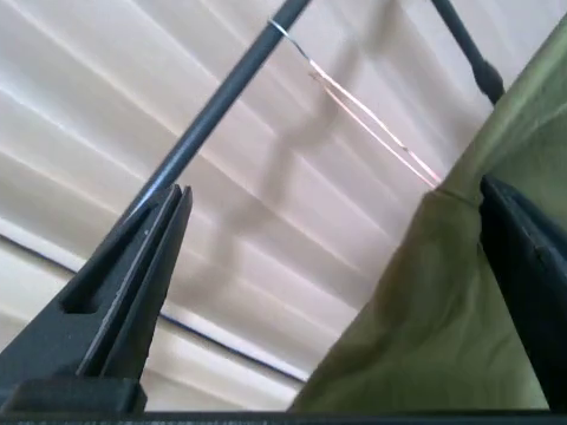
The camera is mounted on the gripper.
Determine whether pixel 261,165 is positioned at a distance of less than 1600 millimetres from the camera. Yes.
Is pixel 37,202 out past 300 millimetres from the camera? Yes.
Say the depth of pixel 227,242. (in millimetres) The camera is 722 millimetres from pixel 227,242.
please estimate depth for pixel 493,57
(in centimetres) About 93.4 centimetres.
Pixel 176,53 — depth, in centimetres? I'd say 61.2 centimetres.
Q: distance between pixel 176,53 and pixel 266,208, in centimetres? It's about 33.1 centimetres.
